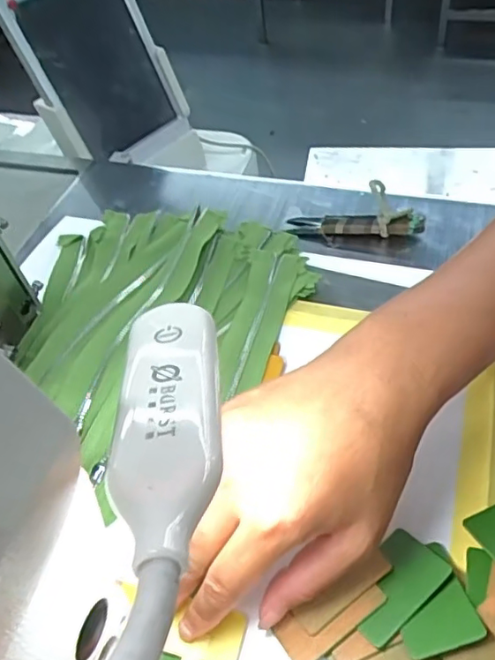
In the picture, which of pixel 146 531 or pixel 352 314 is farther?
pixel 352 314

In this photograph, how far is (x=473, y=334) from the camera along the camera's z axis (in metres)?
0.257

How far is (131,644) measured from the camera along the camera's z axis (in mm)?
97

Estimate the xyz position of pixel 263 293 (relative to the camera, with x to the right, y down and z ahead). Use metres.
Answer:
(0.011, -0.025, 0.394)

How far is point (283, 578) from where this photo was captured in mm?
247

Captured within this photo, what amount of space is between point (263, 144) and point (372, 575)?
214.5 centimetres

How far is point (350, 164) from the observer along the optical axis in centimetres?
97.2

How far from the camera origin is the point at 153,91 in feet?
2.235

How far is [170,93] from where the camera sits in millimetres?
693

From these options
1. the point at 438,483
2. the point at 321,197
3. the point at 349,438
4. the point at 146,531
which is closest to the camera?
the point at 146,531

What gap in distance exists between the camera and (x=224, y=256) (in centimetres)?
42.0

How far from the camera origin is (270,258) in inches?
16.41

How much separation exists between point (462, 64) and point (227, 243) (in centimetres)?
231.3

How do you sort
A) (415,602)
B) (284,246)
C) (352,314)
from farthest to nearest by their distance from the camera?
(284,246) > (352,314) > (415,602)

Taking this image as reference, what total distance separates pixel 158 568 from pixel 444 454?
0.794ft

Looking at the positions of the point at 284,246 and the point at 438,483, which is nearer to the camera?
the point at 438,483

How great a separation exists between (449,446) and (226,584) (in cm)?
15.7

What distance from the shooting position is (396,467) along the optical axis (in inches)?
9.36

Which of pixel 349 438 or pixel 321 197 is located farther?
pixel 321 197

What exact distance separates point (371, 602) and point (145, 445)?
0.174 meters

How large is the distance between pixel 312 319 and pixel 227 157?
1.412 feet

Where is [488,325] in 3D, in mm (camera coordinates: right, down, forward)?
(114, -2, 262)

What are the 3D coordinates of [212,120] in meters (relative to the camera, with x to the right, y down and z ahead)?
(-0.168, -1.016, 2.804)
